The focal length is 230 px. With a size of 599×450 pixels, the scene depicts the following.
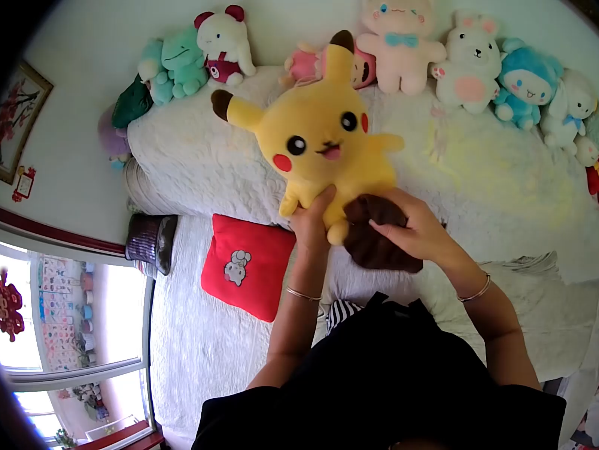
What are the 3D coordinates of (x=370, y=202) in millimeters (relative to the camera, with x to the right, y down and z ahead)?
(87, -27, 271)

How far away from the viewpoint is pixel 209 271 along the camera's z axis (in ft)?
3.035

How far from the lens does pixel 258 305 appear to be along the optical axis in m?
0.835

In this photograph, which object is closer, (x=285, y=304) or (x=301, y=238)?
(x=301, y=238)

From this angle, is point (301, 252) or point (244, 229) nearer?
point (301, 252)

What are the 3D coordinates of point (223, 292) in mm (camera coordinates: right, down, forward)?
(-322, 274, 892)

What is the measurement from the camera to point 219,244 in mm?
939

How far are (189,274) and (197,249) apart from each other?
0.432ft

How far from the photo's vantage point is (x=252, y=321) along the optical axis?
0.913m

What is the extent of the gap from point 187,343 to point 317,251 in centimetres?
102.6

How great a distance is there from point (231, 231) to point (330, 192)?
0.687 metres

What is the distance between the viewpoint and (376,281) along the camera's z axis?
845 millimetres

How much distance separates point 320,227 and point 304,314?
15.0cm

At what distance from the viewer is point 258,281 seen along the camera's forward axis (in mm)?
835

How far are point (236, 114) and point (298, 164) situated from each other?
0.360 feet

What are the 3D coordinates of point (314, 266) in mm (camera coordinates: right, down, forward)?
(22, 64, 349)

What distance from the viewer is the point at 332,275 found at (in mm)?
915

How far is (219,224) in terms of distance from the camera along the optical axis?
37.61 inches

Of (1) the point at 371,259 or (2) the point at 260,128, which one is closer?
(2) the point at 260,128

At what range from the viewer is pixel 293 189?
31.4 centimetres

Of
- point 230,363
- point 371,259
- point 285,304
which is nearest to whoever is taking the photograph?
point 371,259

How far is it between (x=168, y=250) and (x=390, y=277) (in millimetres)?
1082

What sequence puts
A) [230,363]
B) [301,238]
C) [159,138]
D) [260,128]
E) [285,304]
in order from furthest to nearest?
[230,363] → [159,138] → [285,304] → [301,238] → [260,128]
